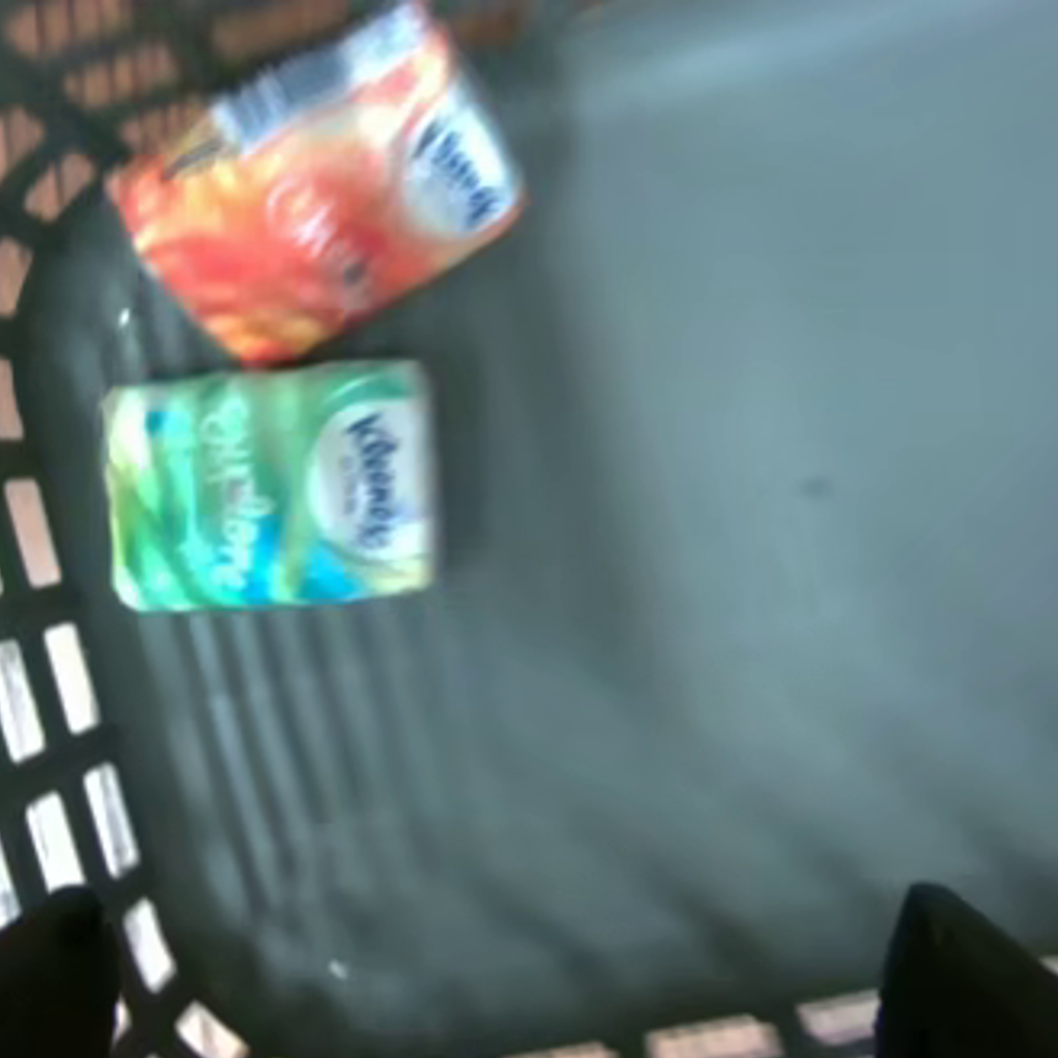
Input: If air were blown at the orange tissue pack located at (336,181) from the photo's middle outward, which way would the orange tissue pack located at (336,181) be pushed, left or right?
Output: Left
Input: Would tapping the pale green wipes pack located at (265,464) from the right move it closer to the middle of the image?
Output: No
Input: Right or left: which direction should I push the orange tissue pack located at (336,181) to widen its gap from the photo's centre line?
Output: Left
